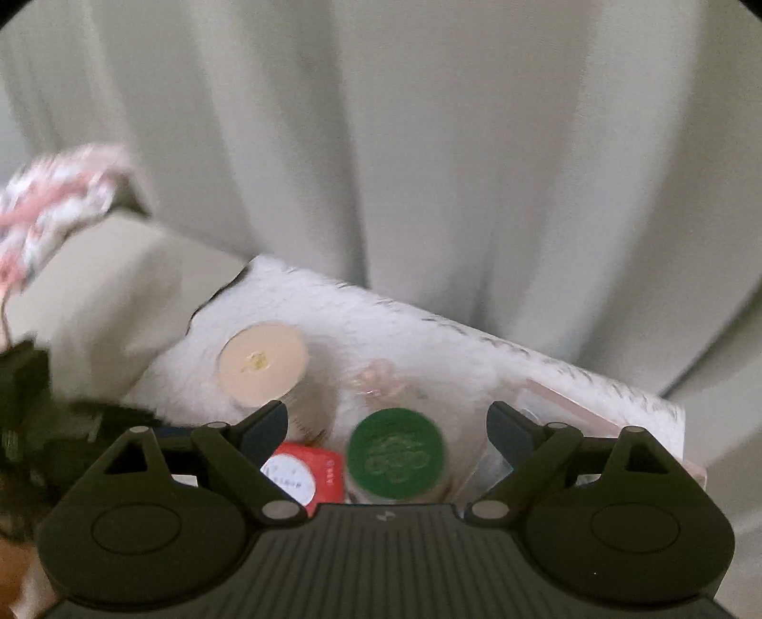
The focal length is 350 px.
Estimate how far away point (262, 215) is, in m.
0.424
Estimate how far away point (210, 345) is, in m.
0.381
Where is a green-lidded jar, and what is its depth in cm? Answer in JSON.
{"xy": [395, 452], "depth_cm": 21.3}
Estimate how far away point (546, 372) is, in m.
0.343
